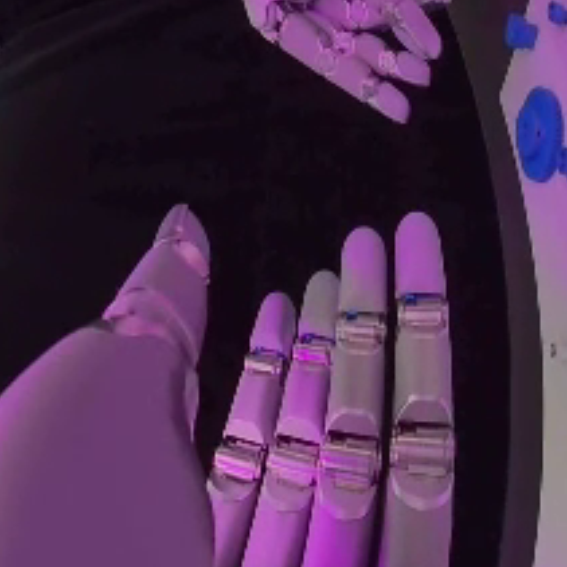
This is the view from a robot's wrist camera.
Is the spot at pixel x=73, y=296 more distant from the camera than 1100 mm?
No.
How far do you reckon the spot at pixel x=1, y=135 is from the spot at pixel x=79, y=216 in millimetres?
550 mm.
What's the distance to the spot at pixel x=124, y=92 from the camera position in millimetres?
890 mm.
